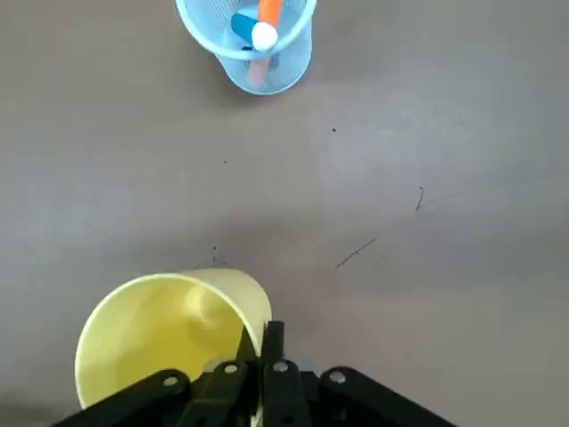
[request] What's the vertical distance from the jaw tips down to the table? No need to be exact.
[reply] 17cm
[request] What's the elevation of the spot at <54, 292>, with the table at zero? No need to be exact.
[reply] 0cm
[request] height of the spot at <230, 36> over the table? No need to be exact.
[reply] 4cm
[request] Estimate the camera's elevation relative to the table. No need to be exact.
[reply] 31cm
